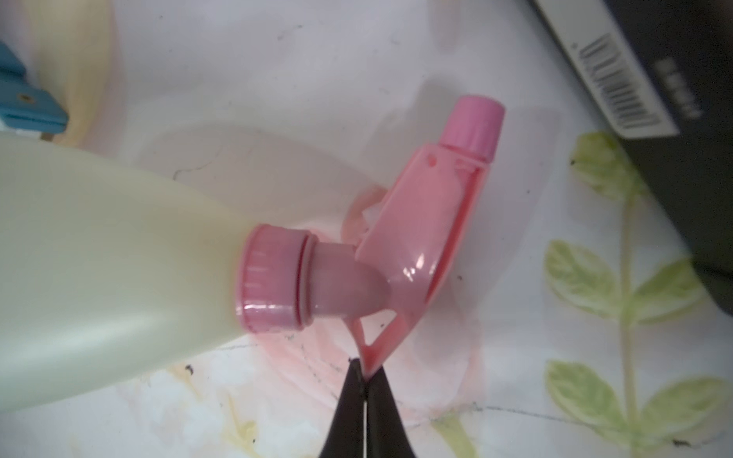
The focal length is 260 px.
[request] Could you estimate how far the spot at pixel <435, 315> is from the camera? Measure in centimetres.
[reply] About 11.4 centimetres.
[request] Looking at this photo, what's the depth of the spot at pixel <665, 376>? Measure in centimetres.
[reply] About 9.8 centimetres.
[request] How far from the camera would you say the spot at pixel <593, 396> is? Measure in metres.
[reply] About 0.105 metres.
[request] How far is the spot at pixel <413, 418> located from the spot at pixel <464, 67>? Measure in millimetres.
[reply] About 141 millimetres.
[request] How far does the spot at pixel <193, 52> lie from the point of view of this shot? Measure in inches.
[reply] About 4.7 inches.
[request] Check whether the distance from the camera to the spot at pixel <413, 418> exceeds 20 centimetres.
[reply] Nope.
